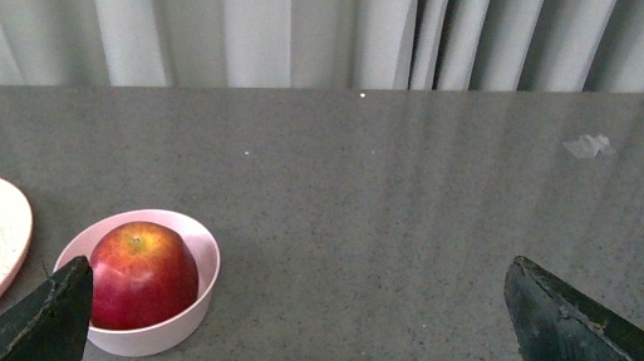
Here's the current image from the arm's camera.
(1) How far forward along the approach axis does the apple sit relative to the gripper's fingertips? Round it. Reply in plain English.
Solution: The apple: 17cm.
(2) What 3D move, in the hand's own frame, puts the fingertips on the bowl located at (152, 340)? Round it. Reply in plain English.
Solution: The move is 8cm left, 20cm down and 15cm forward.
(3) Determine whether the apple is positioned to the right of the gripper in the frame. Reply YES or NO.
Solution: NO.
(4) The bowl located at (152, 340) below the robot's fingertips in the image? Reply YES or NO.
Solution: YES.
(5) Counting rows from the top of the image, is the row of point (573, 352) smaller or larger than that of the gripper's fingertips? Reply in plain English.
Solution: The row number is larger for point (573, 352).
